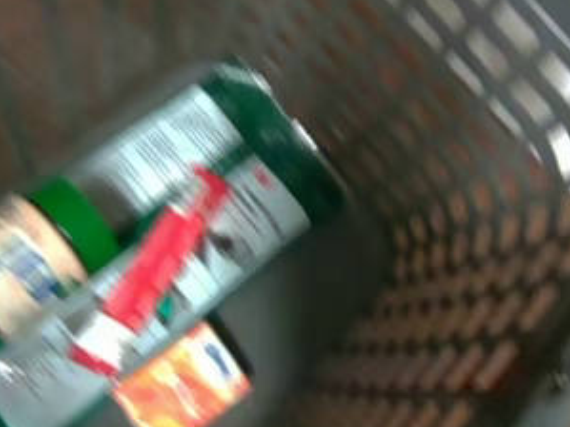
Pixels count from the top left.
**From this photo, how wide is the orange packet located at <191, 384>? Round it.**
7 cm

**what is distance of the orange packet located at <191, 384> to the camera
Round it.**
39 cm

